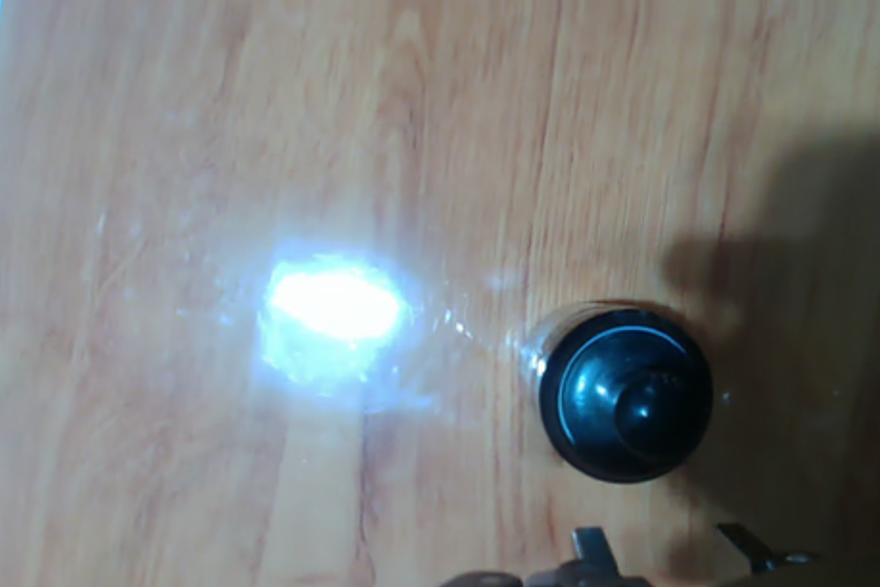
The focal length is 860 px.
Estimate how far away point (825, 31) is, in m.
0.42
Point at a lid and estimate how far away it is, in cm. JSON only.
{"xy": [624, 394], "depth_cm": 27.8}
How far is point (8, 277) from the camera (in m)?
0.41
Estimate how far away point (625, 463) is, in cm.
30.4
